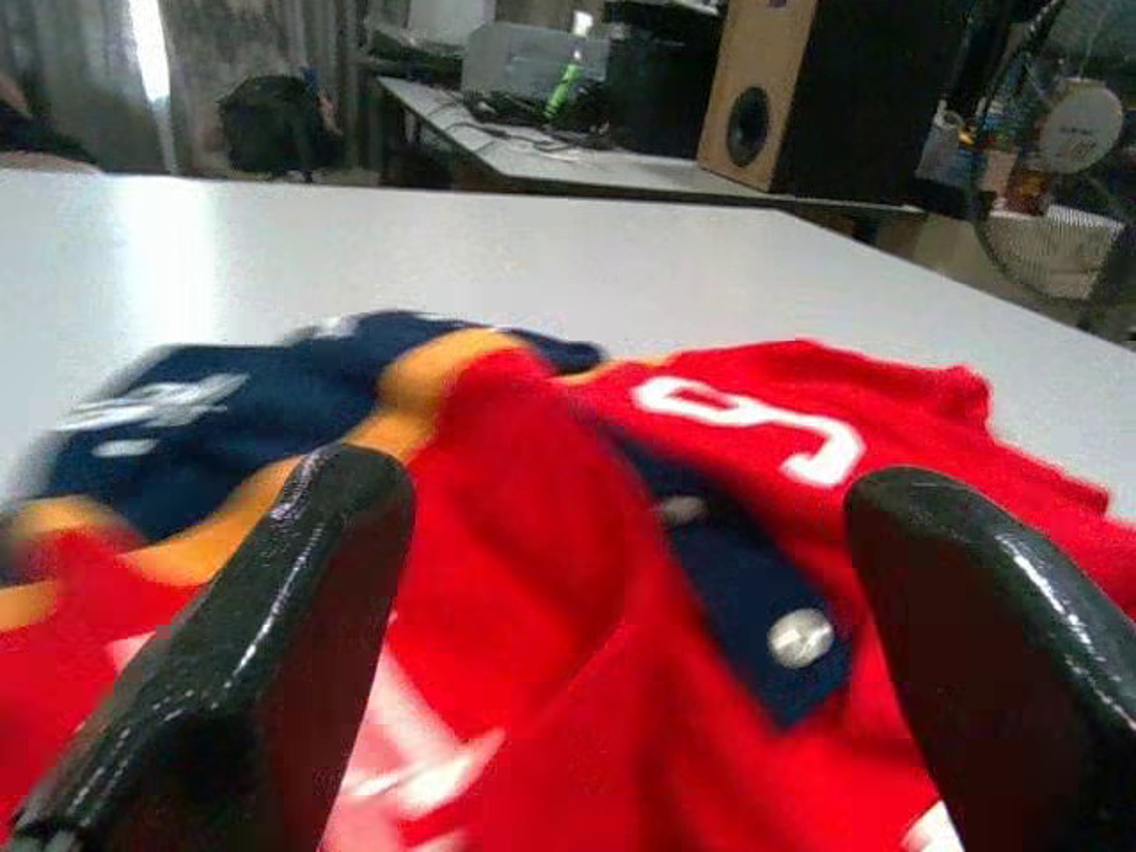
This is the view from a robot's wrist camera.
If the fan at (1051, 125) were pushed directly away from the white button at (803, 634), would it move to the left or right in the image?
right
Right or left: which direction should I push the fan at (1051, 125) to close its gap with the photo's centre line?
left
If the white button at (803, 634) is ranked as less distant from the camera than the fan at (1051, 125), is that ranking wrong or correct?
correct
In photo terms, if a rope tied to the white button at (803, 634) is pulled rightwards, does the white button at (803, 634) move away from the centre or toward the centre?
away from the centre
